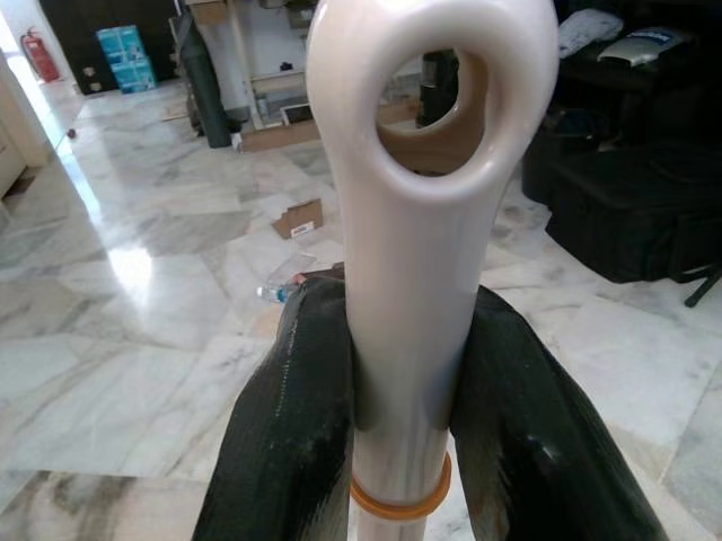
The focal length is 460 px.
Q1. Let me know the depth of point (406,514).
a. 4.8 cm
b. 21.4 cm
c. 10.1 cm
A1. c.

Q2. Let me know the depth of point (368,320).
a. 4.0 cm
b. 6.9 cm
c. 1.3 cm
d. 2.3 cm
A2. b.

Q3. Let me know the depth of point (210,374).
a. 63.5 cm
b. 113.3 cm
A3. b.

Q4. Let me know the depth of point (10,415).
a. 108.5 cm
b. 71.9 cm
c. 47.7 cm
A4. a.

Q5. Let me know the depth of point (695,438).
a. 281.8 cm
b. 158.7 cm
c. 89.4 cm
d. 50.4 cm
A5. c.

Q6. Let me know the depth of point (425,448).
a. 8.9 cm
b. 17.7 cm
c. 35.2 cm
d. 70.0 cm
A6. a.

